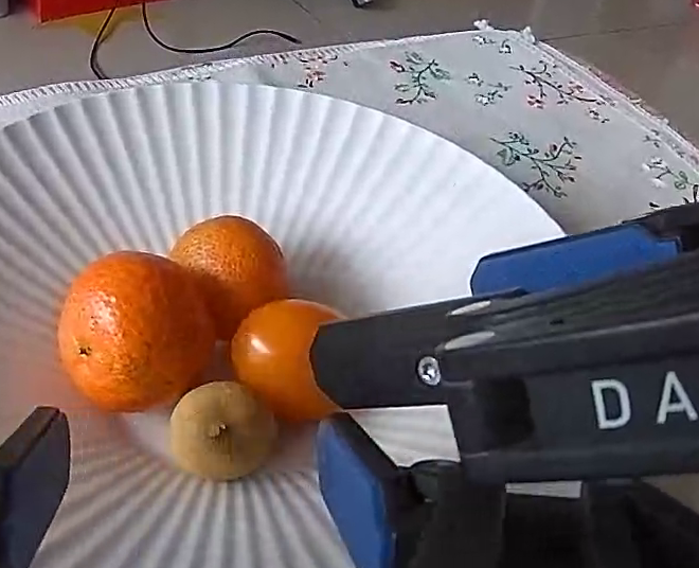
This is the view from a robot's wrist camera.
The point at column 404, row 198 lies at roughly 26.4 centimetres from the camera.
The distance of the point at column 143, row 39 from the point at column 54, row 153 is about 89.2 centimetres.
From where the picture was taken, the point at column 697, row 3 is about 167.1 centimetres away.
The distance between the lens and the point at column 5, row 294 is 21.3 centimetres.
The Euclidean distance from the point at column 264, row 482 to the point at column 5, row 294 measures 9.2 centimetres.
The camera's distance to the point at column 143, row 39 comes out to 106.0 centimetres.
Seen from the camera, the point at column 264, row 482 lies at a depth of 20.1 centimetres.
